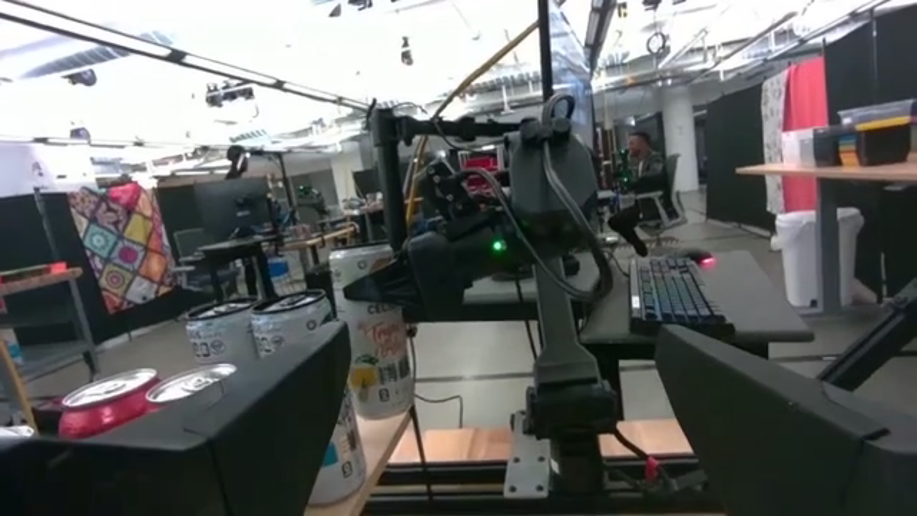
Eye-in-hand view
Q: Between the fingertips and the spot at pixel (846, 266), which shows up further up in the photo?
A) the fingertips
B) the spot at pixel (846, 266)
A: B
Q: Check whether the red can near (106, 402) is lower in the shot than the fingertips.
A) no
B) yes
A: B
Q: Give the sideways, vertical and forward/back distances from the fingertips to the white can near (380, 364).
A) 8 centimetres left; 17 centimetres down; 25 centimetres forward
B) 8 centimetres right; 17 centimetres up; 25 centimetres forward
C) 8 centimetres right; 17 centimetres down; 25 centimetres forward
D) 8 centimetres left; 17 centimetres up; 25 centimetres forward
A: A
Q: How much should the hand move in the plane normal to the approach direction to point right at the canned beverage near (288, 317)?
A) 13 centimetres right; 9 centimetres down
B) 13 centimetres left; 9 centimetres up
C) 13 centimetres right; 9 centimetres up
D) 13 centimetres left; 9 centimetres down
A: D
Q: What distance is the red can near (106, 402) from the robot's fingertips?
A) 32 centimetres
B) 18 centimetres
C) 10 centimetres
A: A
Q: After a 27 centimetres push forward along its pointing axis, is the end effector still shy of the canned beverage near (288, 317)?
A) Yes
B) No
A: B
